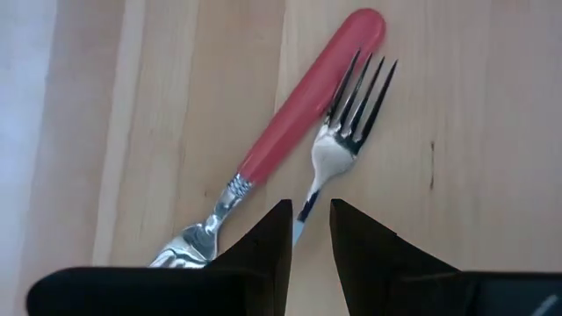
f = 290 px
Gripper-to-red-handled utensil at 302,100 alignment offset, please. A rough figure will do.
It needs 0 centimeters to the left and 4 centimeters up.

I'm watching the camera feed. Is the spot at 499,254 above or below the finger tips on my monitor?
The spot at 499,254 appears below the finger tips in the image.

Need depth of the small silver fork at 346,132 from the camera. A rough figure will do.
The camera is 13 centimeters from the small silver fork at 346,132.

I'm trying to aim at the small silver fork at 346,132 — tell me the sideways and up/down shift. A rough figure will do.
Just 2 centimeters to the right and 2 centimeters up.

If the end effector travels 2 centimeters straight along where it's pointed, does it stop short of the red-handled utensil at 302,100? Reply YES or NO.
YES

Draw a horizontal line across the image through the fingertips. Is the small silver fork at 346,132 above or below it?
The small silver fork at 346,132 appears above the fingertips in the image.

